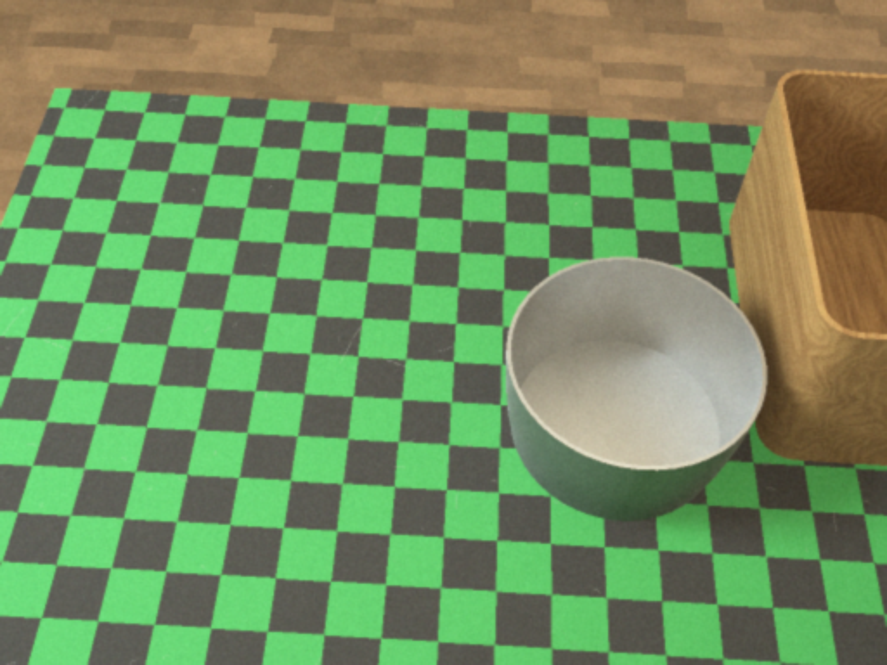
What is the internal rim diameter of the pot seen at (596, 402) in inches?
5.0
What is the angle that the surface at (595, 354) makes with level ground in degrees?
0
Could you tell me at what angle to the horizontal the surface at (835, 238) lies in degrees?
0
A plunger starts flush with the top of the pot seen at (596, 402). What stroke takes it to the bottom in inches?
2.6
